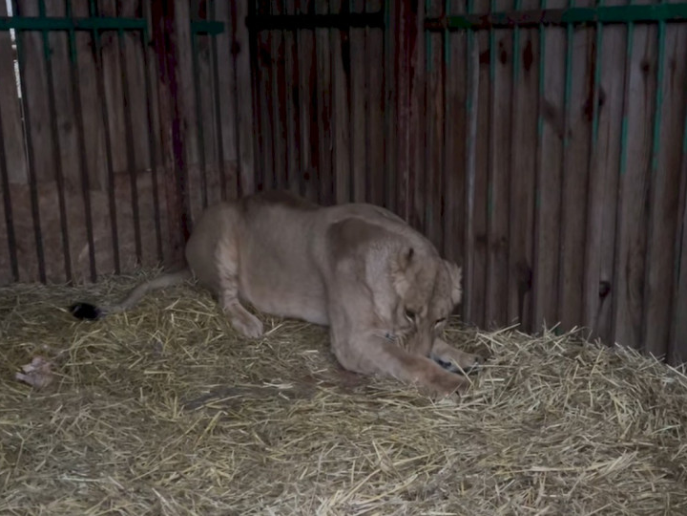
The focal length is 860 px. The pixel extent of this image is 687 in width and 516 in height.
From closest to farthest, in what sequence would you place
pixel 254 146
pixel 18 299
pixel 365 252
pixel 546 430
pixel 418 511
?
pixel 418 511
pixel 546 430
pixel 365 252
pixel 18 299
pixel 254 146

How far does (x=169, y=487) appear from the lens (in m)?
3.31

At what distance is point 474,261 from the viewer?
499cm

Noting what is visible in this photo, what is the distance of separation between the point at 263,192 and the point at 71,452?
238 cm

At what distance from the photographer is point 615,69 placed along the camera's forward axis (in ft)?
13.3

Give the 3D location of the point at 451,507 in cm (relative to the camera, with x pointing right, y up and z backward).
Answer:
(40, -91, -313)

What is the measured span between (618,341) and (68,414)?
2.68 meters

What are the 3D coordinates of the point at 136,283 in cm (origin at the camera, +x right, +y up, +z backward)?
(-146, -18, -608)

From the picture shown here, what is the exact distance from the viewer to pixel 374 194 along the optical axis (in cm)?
566

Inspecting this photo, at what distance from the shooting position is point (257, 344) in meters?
4.92

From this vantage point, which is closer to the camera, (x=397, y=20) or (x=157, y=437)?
(x=157, y=437)

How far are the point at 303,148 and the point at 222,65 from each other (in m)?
0.93

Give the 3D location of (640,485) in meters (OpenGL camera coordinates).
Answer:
(1.13, -0.86, -3.25)

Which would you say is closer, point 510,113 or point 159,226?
point 510,113

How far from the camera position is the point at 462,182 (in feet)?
16.2

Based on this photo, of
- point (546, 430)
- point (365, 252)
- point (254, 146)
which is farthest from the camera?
point (254, 146)

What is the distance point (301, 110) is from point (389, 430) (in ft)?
9.85

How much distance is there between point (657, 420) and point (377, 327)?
143cm

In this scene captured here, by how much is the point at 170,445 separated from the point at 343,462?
750mm

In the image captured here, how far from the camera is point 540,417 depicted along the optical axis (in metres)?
3.82

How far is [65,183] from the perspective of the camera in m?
5.87

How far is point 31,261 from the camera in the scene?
5869mm
